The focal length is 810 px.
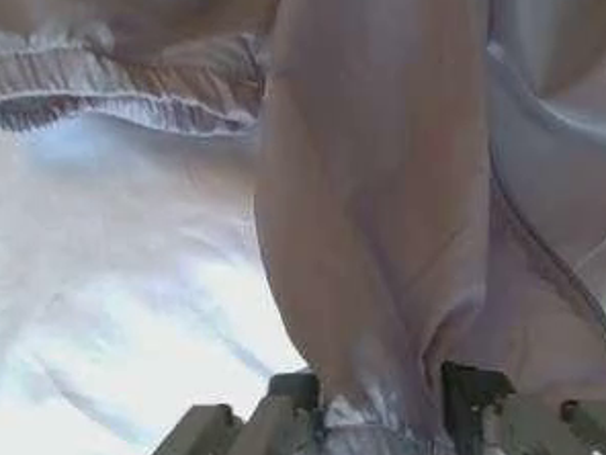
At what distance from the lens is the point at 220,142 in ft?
1.00

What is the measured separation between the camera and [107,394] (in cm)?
27.1

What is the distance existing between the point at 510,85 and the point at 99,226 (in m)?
0.16

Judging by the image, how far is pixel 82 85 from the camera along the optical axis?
28.3cm

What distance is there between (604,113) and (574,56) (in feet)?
0.10

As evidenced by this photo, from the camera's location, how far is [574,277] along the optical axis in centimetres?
27.2

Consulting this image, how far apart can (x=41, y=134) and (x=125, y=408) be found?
4.40 inches

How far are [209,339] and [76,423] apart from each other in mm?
51

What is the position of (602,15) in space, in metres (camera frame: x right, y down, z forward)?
(0.121, -0.086, 0.317)

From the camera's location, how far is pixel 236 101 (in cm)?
29.7

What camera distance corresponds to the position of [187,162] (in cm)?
30.1

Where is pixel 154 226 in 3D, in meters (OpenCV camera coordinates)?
(-0.053, -0.001, 0.291)

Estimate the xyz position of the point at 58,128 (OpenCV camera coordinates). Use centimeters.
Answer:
(-9.3, -3.8, 31.1)

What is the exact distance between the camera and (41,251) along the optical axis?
0.29 meters

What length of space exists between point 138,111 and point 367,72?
0.09 metres

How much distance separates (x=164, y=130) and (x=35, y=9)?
0.06 m

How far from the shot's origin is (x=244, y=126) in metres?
0.30

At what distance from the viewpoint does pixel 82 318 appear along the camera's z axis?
0.28m
